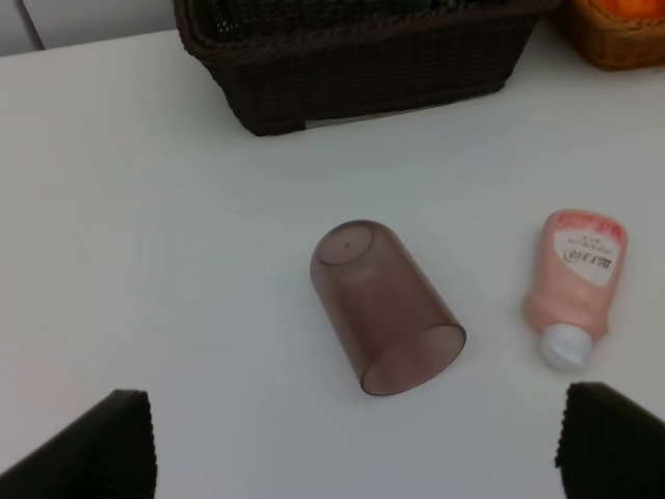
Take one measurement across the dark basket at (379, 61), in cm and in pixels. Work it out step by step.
Real size ≈ 23.7 cm
Edge pixels: (206, 67), (513, 67)
Apparent size = 513 − 206 = 307 px
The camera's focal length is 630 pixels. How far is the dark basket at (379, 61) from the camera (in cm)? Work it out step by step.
Distance = focal length × real size / apparent size = 630 × 23.7 / 307 = 48.6 cm
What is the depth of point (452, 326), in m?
0.34
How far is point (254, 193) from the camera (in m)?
0.46
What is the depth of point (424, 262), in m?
0.42
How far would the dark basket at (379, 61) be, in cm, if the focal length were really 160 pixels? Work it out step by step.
Distance = focal length × real size / apparent size = 160 × 23.7 / 307 = 12.4 cm
